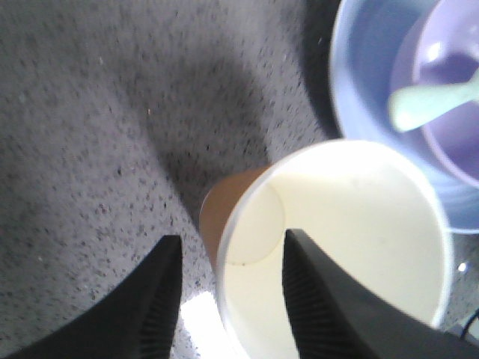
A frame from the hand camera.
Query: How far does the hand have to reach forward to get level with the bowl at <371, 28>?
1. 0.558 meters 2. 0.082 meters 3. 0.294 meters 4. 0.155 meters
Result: 4
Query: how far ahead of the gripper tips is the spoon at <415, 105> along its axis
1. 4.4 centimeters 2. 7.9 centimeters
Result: 2
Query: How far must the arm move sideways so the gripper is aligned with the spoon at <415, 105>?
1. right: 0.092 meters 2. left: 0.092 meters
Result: 1
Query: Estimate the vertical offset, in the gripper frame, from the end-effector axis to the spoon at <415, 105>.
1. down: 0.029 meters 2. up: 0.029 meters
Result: 2
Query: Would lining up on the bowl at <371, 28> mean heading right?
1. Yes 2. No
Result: 1
